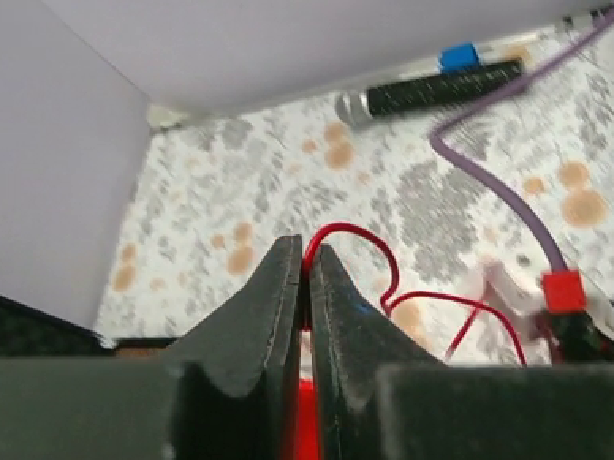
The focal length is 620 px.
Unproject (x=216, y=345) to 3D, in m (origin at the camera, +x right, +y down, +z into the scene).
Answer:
(-0.012, 0.015, 0.084)

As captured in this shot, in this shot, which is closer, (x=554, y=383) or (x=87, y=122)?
(x=554, y=383)

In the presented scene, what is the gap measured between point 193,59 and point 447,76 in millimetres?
391

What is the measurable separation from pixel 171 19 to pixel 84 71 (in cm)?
17.6

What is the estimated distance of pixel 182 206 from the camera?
2.929 feet

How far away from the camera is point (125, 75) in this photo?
3.236 feet

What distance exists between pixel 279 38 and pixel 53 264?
428 millimetres

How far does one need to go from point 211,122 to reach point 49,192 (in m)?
0.26

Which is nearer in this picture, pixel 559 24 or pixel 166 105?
pixel 559 24

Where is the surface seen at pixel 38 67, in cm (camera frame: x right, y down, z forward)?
(-37.0, -22.5, 83.9)

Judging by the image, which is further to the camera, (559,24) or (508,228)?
(559,24)

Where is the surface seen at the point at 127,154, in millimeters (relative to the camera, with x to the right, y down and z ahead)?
(-283, -121, 976)

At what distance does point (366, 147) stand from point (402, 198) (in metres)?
0.10

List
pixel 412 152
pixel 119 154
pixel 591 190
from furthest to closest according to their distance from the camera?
1. pixel 119 154
2. pixel 412 152
3. pixel 591 190

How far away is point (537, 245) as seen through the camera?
0.60 metres

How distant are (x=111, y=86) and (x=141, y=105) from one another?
0.234 ft

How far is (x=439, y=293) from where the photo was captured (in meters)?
0.63

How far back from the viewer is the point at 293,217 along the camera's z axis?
77.7cm

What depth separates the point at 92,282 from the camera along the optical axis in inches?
34.91

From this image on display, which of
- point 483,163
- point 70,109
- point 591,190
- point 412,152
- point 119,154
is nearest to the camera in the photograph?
point 591,190

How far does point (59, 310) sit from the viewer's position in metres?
0.83

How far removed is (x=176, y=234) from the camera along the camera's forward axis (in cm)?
87.3

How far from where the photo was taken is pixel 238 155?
2.899ft
